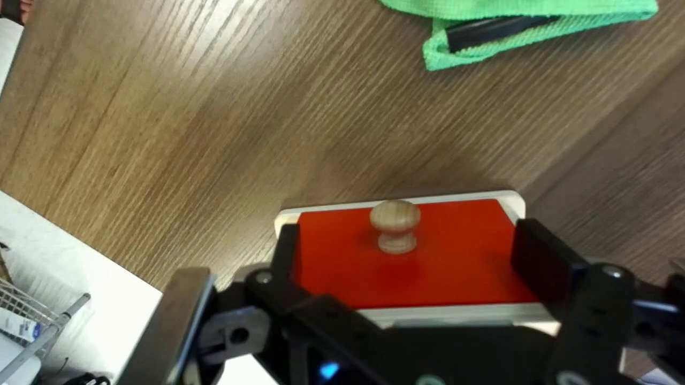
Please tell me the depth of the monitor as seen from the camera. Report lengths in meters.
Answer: monitor not visible
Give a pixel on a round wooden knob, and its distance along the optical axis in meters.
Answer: [394, 216], 0.189 m
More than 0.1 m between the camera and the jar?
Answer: no jar in view
